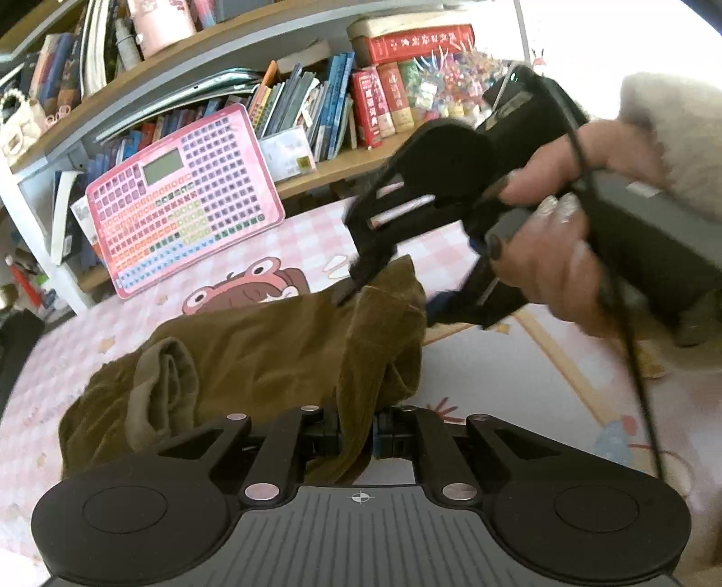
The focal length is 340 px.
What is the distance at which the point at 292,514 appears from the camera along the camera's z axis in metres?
0.05

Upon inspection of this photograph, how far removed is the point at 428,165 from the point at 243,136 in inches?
16.06

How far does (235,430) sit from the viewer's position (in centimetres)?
8.3

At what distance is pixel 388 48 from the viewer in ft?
1.46

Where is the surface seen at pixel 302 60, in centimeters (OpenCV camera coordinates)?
(-10.3, -43.4, 46.0)

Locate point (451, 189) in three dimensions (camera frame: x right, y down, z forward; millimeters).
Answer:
(45, -62, 160)

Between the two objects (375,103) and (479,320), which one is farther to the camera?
(375,103)

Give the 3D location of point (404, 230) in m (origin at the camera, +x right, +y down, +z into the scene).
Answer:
(0.023, -0.045, 0.182)

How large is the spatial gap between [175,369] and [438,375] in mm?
210

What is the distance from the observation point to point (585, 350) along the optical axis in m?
0.21

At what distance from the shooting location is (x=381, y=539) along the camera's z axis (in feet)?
0.15

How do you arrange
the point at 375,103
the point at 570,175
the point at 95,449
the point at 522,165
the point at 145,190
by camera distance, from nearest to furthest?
the point at 570,175
the point at 522,165
the point at 95,449
the point at 145,190
the point at 375,103

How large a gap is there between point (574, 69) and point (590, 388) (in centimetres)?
55.0

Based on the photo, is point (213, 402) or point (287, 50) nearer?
point (213, 402)

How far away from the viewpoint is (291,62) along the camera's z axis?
0.45 meters

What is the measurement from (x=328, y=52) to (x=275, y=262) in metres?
0.41

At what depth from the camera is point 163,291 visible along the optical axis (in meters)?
0.44

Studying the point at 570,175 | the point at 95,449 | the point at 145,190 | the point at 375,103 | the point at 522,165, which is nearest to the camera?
the point at 570,175

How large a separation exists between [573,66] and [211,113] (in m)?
0.62

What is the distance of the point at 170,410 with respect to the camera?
221 mm

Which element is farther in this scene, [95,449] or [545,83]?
[95,449]

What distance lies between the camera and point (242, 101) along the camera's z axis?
1.482ft

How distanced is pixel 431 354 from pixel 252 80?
0.50 metres
